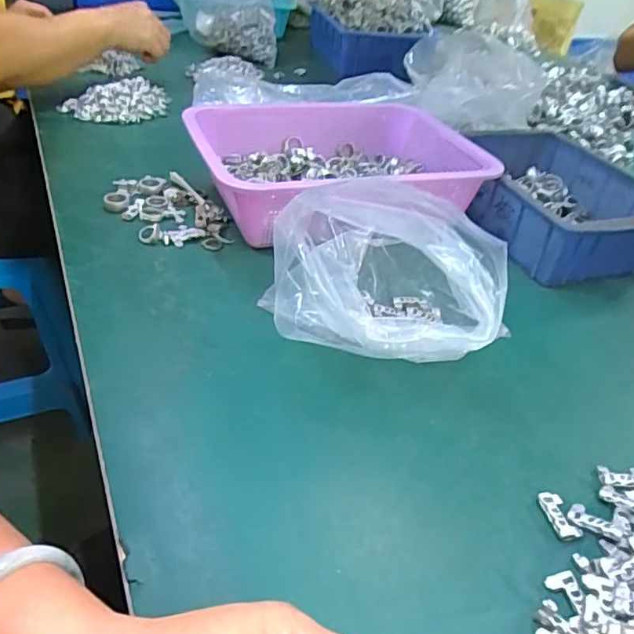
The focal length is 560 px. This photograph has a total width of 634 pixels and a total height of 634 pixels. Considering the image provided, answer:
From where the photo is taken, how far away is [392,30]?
1110 millimetres

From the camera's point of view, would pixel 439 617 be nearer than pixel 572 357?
Yes

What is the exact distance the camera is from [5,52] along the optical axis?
648mm

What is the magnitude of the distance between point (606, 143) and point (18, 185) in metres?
0.89

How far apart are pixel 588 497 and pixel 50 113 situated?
30.69 inches

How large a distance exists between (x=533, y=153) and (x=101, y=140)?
22.22 inches

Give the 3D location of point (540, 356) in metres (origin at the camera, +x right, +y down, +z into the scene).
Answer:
(0.189, 0.034, 0.474)

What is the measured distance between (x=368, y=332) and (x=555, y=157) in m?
0.48

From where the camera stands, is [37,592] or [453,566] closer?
[37,592]

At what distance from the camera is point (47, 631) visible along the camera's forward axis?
19.4 cm

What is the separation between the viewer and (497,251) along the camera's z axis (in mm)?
387

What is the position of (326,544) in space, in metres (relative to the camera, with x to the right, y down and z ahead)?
(0.006, 0.129, 0.315)

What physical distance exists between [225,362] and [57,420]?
0.94 meters

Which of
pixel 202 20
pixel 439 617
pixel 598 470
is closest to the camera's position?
pixel 439 617

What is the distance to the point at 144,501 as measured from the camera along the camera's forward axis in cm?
32.4

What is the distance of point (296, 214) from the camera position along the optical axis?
429 millimetres

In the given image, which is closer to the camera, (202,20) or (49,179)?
(49,179)

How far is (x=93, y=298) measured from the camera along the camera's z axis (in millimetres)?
468

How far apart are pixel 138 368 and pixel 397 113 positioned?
504 mm

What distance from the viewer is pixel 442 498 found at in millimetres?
348

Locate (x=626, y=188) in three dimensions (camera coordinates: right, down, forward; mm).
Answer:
(353, -146, 644)

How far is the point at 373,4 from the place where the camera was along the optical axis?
115.7cm

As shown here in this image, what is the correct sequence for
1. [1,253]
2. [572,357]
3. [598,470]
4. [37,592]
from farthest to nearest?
[1,253]
[572,357]
[598,470]
[37,592]
